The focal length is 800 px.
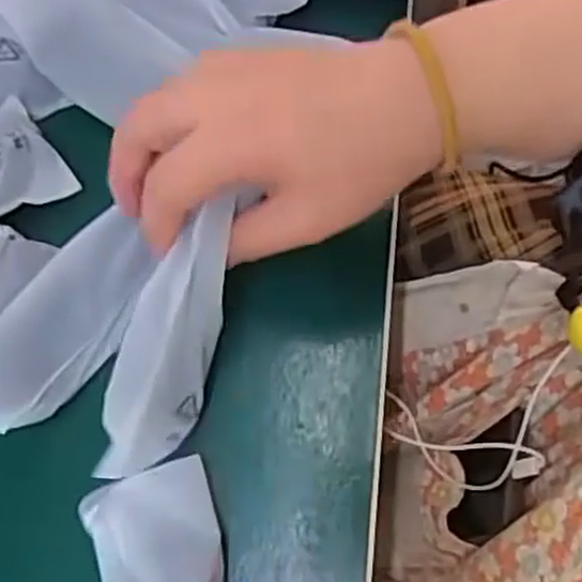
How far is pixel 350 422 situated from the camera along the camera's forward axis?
349mm

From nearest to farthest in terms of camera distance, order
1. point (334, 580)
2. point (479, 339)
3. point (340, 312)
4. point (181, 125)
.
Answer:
point (181, 125), point (334, 580), point (340, 312), point (479, 339)

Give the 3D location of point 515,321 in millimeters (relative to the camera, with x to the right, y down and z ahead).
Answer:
(129, 18, 455)

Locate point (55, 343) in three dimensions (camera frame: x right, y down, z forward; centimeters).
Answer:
(-9.9, 2.3, 34.0)

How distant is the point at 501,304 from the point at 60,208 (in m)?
0.25

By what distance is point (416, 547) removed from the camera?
0.48m

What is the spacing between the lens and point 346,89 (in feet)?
0.94

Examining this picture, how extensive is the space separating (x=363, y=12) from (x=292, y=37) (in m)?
0.05

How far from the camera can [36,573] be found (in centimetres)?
36.0

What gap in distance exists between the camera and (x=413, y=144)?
29.3 cm

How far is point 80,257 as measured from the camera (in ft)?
1.16

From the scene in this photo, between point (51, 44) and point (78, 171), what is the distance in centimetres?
5.8

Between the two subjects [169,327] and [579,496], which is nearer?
[169,327]

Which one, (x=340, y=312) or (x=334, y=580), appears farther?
(x=340, y=312)

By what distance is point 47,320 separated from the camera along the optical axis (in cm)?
34.2

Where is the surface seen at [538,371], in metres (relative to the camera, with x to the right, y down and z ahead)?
(0.139, 0.045, 0.440)

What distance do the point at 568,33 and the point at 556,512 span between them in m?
0.21

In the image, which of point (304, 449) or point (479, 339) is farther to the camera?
point (479, 339)

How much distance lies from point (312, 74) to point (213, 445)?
0.507 feet

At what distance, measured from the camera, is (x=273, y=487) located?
0.34m

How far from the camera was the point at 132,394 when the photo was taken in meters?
0.32

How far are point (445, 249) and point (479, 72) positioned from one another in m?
0.20

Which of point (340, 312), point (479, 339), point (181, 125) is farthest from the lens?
point (479, 339)
